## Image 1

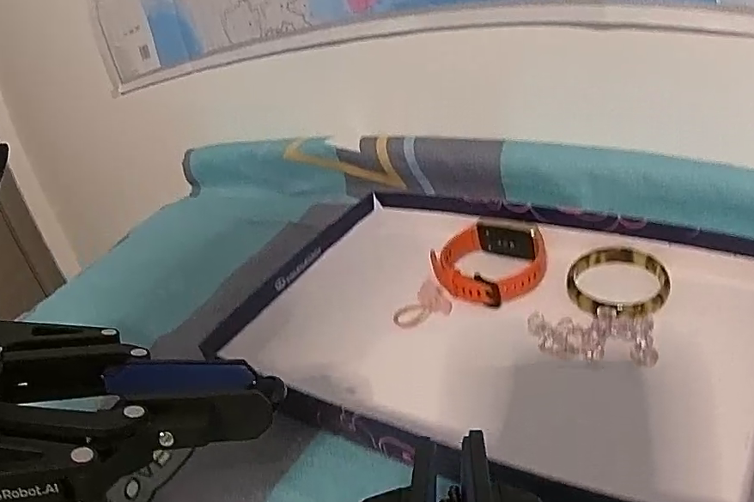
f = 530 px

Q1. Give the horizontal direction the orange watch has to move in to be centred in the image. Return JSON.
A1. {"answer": "left"}

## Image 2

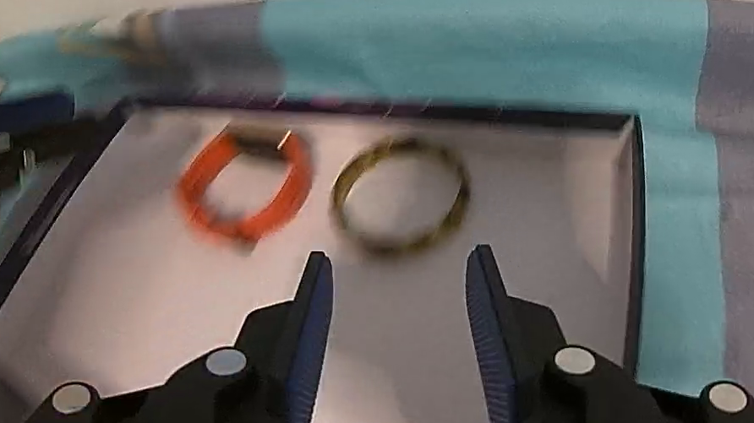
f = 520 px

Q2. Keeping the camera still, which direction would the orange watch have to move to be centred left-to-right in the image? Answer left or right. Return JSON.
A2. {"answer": "right"}

